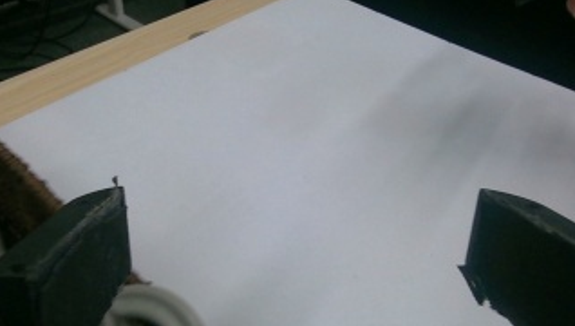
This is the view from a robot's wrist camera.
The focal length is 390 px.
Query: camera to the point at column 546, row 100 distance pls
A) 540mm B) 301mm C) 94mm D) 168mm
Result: A
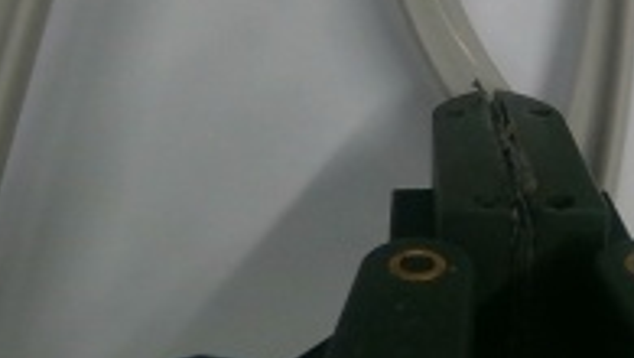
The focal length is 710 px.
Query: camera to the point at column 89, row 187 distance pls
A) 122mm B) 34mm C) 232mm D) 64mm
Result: A
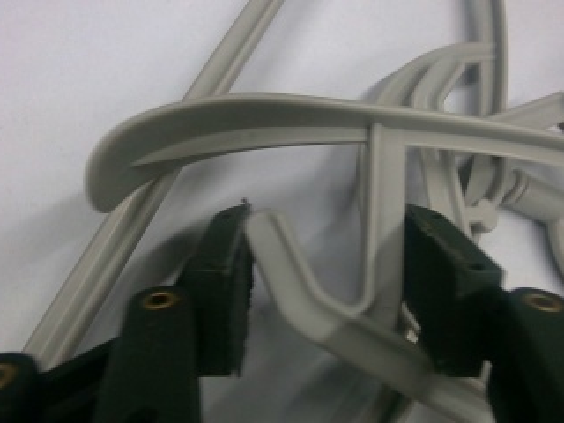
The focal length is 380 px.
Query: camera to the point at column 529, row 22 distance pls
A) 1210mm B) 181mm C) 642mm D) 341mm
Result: B
